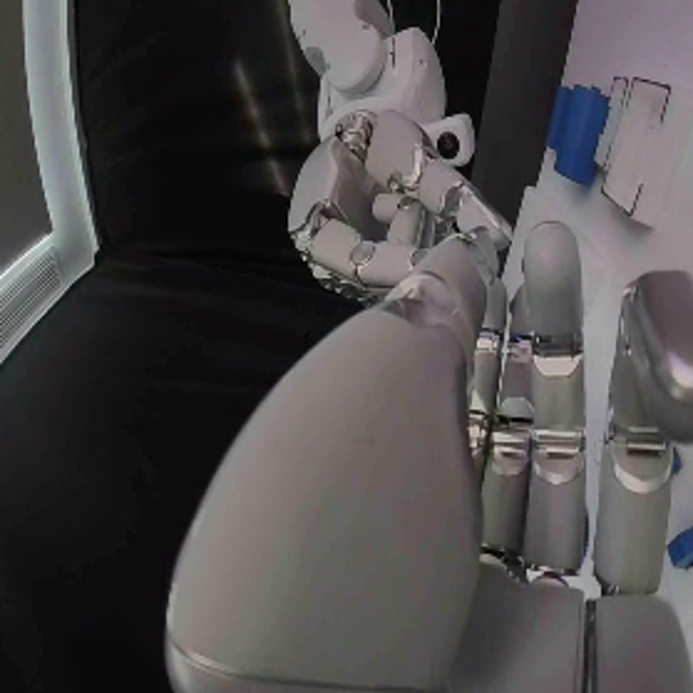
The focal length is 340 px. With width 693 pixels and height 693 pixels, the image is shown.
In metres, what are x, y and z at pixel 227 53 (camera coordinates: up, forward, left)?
(0.820, 1.003, 0.450)

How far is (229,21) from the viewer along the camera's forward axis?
942 millimetres

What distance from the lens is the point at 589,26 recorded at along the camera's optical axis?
0.192 metres

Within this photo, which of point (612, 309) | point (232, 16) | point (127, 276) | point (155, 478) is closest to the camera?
point (612, 309)

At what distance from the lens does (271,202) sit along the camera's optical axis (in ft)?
4.213

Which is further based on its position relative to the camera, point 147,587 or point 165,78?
point 165,78

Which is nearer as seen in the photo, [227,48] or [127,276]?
[227,48]

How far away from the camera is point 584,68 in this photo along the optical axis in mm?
207

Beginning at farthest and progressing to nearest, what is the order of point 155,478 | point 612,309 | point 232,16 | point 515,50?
point 232,16 > point 155,478 > point 515,50 > point 612,309

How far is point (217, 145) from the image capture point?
1.187 m

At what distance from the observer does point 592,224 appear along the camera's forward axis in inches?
8.24

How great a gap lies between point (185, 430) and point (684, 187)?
3.356ft

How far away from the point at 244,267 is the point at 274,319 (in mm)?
326

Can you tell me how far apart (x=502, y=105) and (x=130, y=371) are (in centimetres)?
116.9

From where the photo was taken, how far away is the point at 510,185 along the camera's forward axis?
0.409m

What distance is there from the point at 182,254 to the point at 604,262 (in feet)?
5.285

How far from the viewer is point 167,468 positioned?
80.5 centimetres

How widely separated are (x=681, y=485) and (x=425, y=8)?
996 mm

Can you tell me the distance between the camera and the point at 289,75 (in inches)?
40.29

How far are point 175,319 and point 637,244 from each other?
1.296 meters

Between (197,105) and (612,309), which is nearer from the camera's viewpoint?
(612,309)

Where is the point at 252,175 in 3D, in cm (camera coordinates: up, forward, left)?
(52.7, 123.4, 37.7)

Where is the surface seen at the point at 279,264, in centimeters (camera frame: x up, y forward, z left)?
(27.2, 138.6, 28.3)
